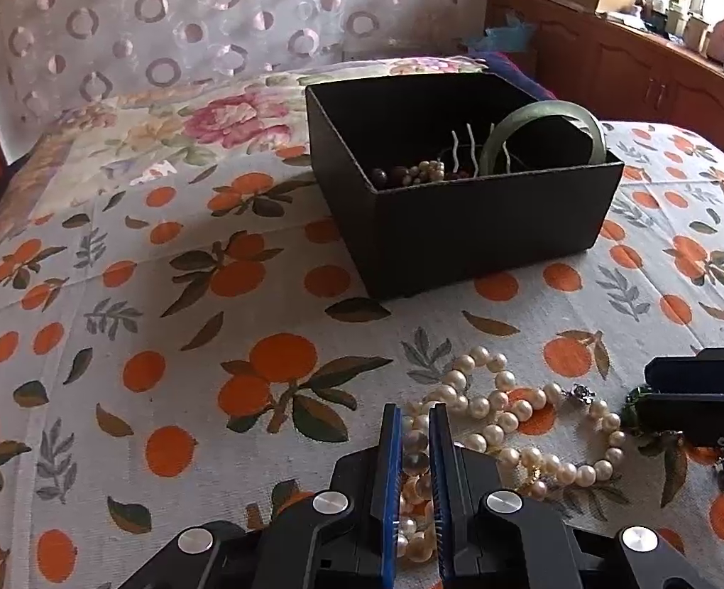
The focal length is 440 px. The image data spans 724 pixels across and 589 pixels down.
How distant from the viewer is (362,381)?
16.6 centimetres

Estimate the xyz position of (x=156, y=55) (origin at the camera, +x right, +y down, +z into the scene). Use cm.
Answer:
(-95.1, -105.8, 159.2)

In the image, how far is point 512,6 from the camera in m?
1.679

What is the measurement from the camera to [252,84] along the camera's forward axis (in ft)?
3.758

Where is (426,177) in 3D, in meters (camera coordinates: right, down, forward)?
(0.034, -0.065, 0.233)

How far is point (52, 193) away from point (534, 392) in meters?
0.944

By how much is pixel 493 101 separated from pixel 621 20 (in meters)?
1.608

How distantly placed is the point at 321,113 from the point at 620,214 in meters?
0.193

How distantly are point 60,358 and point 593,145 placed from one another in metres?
0.279

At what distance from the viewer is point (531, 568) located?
0.057 m

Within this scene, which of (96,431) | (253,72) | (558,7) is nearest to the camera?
(96,431)

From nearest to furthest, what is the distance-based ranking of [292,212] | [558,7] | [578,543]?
[578,543]
[292,212]
[558,7]

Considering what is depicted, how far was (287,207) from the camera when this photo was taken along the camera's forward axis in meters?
0.247

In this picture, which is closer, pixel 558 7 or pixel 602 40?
pixel 602 40

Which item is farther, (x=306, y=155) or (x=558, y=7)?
(x=558, y=7)

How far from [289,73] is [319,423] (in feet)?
4.198

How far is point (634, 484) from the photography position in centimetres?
12.6

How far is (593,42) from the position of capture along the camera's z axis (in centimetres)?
132.2

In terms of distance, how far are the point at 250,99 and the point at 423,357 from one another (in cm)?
109.6

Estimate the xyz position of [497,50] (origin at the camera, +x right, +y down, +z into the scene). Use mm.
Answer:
(545, -1047, 1584)

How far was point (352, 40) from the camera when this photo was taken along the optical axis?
184.6cm

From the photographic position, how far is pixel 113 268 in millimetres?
217

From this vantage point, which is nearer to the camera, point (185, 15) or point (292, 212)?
point (292, 212)
